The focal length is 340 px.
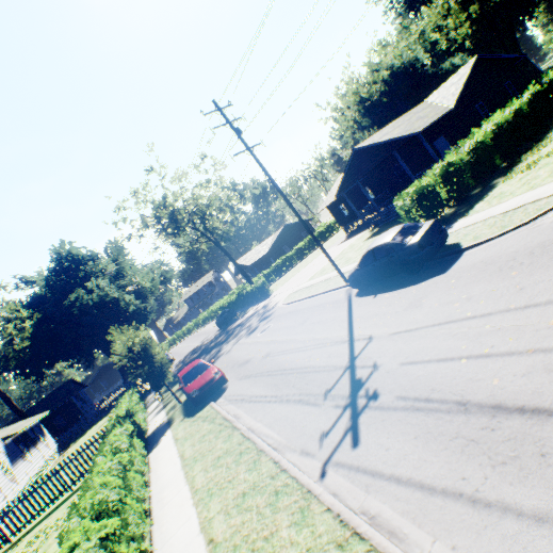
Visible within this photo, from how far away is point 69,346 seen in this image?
52173 millimetres

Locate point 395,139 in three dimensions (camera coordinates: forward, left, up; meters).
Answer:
(24.22, -8.61, 9.93)

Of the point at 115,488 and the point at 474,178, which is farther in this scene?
the point at 474,178

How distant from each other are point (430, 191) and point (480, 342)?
41.3ft

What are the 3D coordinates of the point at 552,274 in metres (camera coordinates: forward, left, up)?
(7.01, -5.68, 0.05)

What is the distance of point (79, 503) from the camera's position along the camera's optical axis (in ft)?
28.7

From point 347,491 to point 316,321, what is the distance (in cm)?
1054

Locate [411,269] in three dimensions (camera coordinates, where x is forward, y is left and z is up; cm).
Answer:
(1267, -504, 29)

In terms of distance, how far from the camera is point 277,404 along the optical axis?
10.6 metres

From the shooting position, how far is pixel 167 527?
8.25 m

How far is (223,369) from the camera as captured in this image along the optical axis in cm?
2066

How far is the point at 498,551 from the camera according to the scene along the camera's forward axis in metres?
3.58

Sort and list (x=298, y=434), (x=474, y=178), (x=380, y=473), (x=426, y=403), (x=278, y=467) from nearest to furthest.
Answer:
(x=380, y=473), (x=426, y=403), (x=278, y=467), (x=298, y=434), (x=474, y=178)

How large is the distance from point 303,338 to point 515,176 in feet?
39.8

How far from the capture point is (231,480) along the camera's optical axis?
8.20 metres

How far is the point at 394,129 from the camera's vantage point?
1048 inches

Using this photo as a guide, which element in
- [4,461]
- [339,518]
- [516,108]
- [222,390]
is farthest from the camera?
[4,461]

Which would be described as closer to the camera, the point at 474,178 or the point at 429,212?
the point at 429,212

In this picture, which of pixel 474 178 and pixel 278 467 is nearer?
pixel 278 467

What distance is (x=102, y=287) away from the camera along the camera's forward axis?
57055 mm

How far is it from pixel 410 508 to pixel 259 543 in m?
2.70

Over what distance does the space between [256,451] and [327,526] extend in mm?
3772

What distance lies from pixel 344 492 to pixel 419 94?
6179cm
